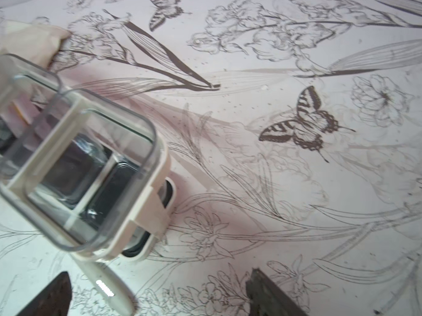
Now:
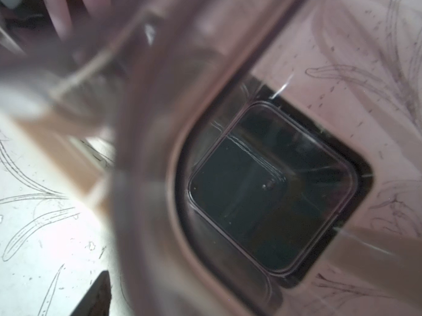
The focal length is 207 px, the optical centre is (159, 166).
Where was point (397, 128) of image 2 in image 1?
[193, 168]
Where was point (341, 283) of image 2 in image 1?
[171, 257]
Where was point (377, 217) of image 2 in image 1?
[187, 216]
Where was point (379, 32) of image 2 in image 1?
[182, 125]
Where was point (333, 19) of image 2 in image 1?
[161, 121]
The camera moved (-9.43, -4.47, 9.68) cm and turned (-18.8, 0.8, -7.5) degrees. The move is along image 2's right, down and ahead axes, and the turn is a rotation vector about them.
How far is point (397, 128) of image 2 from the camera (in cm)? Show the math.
Same point in image 1: (193, 168)
Lens distortion: small
Without the rotation = (193, 168) rotated by (18.8, -0.8, 7.5) degrees = (196, 103)
Disparity in x = 196 - 397 = -201 px
Pixels from centre = 196 - 159 = 37 px
Depth = (focal length · move right - pixels from centre · move ahead) / disparity = (207 · (-9.43) - 37 · 9.68) / (-201) = (-1952.01 - 358.16) / (-201) = -2310.17 / (-201) = 11.5 cm
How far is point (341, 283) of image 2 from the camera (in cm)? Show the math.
Same point in image 1: (171, 257)
Lens distortion: small, but non-square pixels can throw off triangulation
Estimated depth ≈ 11.0 cm
